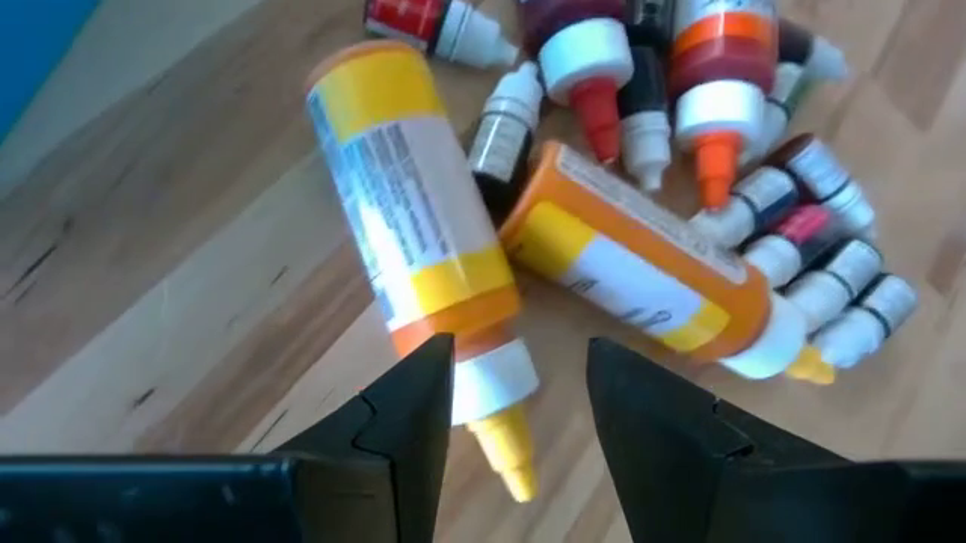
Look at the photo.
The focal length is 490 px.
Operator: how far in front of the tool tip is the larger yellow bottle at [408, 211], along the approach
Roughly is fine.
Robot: 2 cm.
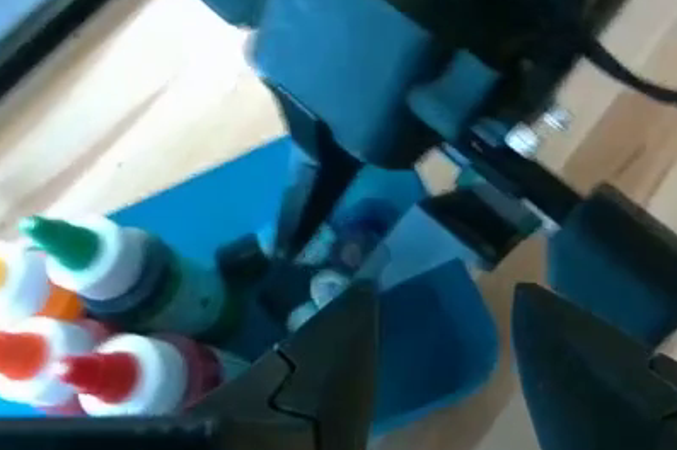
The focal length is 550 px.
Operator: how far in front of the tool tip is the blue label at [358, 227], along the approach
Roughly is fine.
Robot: 14 cm.
